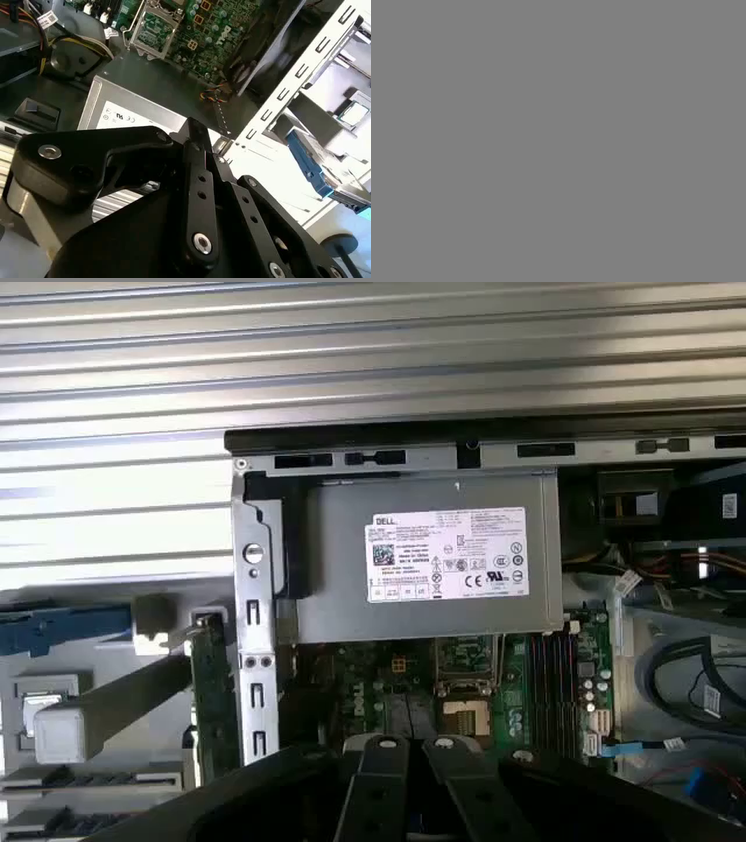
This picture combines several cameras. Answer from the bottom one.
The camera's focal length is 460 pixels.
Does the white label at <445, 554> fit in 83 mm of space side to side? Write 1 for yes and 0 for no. 1
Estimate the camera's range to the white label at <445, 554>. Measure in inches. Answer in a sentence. The camera is separated from the white label at <445, 554> by 8.8 in.
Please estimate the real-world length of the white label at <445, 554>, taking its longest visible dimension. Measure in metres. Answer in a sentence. Along its longest axis, the white label at <445, 554> measures 0.077 m.
